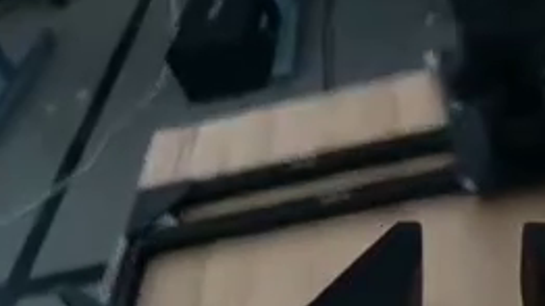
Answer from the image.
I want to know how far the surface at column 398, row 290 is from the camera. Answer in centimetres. Its depth is about 7.8cm.
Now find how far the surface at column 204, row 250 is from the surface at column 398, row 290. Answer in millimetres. Estimated: 589mm.
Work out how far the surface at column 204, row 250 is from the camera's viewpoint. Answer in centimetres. 65.7cm, roughly.
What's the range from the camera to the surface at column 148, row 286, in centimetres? Roughly 65.4cm from the viewpoint.
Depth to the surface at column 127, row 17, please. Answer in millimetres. I'd say 3186mm.
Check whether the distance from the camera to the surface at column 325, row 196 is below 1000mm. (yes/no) yes
